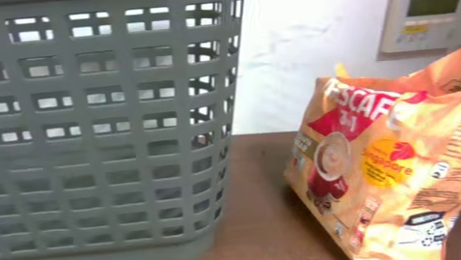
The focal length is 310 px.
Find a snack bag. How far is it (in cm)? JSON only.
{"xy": [397, 138], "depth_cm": 25.1}
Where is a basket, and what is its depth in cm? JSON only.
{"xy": [63, 96], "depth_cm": 21.7}
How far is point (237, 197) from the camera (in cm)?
43.1
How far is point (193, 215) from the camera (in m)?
0.29
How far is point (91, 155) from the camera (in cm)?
24.0
